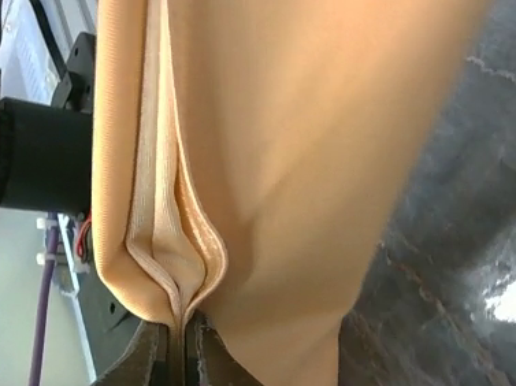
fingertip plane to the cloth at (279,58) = 34mm
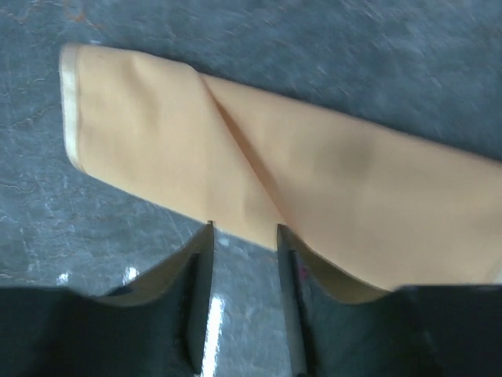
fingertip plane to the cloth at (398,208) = 12mm
